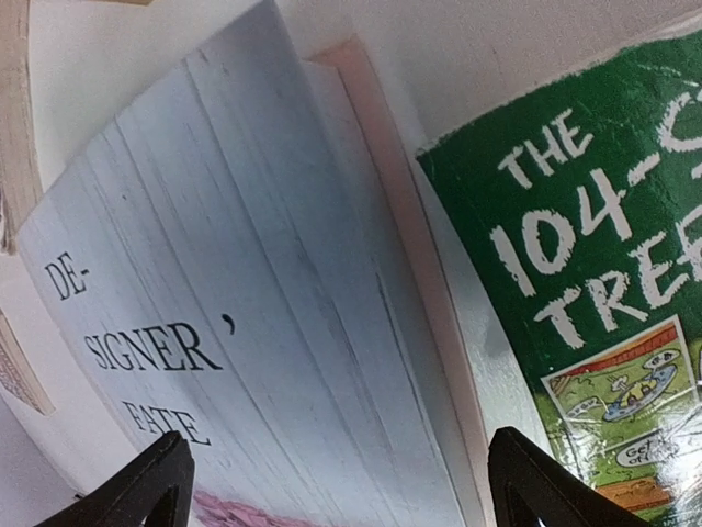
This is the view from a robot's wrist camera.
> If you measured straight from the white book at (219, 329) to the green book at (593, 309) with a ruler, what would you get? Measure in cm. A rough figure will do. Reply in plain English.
The real-world distance between the white book at (219, 329) and the green book at (593, 309) is approximately 9 cm.
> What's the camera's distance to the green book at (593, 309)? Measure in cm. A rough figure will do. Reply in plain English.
In this image, the depth of the green book at (593, 309) is roughly 7 cm.
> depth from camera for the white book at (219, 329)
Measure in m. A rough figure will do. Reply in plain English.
The depth of the white book at (219, 329) is 0.08 m.
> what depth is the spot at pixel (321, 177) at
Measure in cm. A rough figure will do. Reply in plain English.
From the lens, the spot at pixel (321, 177) is about 6 cm away.
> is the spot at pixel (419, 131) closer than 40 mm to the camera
Nope
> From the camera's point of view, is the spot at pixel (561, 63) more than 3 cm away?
Yep
